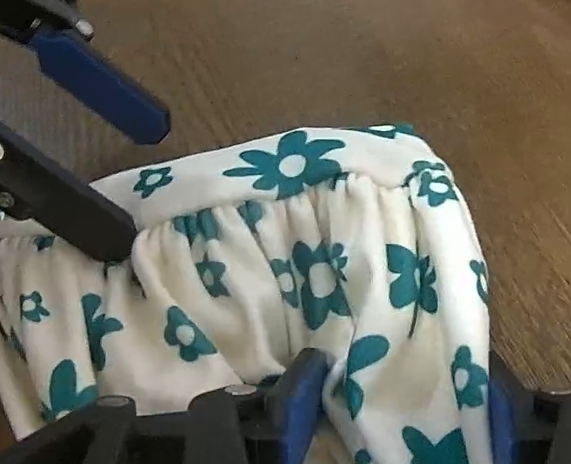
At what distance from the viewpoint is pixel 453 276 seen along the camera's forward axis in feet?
0.477

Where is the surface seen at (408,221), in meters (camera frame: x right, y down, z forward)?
(0.033, -0.003, 0.158)

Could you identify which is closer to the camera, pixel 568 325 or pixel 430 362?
pixel 430 362

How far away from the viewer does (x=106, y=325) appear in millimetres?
145

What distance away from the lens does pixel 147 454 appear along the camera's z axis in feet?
0.298

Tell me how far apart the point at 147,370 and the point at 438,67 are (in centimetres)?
20.3

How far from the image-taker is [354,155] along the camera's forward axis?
16.9 centimetres

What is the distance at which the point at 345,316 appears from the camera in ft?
0.491

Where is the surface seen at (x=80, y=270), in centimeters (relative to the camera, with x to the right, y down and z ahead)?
(-5.8, 1.1, 15.8)

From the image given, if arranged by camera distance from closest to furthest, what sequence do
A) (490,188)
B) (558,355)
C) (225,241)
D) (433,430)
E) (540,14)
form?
(433,430)
(225,241)
(558,355)
(490,188)
(540,14)

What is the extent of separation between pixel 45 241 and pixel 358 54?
0.175 meters

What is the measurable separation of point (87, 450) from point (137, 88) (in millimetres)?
143

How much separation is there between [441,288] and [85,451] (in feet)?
0.316

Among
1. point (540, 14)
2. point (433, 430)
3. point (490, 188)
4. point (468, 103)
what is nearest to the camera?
point (433, 430)

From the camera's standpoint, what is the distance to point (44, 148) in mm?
236

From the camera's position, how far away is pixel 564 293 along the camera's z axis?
0.197m

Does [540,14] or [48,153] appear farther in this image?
[540,14]

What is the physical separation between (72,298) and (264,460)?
0.260 ft

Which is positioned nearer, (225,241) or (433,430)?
(433,430)

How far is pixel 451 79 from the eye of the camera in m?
0.265

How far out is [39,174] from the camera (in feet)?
0.478

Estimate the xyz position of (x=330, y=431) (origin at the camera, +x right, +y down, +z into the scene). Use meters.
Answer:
(0.010, 0.050, 0.144)

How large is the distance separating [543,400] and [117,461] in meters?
0.069
